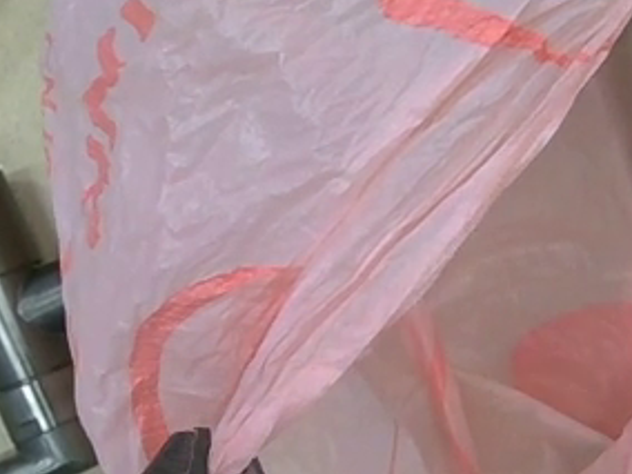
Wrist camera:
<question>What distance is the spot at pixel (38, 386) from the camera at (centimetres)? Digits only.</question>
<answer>25.8</answer>
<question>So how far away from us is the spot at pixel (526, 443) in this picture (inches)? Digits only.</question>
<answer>10.6</answer>
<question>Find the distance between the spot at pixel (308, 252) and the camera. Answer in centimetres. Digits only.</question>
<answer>12.4</answer>
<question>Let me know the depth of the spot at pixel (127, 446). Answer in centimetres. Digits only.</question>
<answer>14.0</answer>
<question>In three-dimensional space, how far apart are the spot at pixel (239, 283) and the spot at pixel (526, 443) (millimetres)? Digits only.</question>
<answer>165</answer>
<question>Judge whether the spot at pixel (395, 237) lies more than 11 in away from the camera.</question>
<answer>no</answer>
